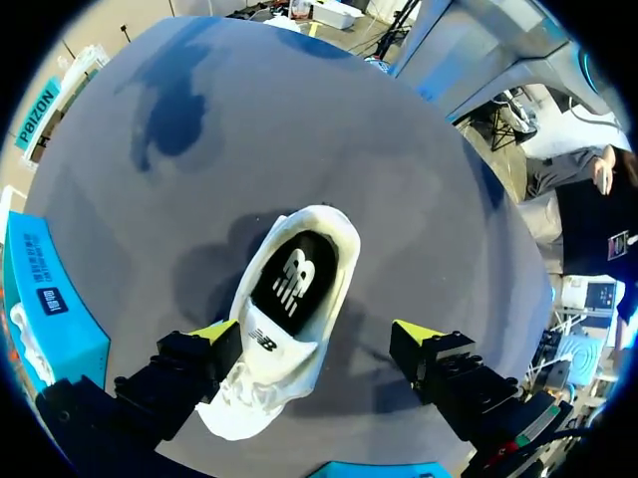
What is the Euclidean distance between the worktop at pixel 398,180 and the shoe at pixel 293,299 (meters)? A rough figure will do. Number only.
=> 0.20
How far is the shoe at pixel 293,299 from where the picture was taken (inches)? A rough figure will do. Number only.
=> 7
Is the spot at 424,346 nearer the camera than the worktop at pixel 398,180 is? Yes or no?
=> Yes.
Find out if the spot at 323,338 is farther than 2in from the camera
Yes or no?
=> Yes.
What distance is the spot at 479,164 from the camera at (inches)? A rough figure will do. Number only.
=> 12
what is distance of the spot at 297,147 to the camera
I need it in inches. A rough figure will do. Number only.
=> 10
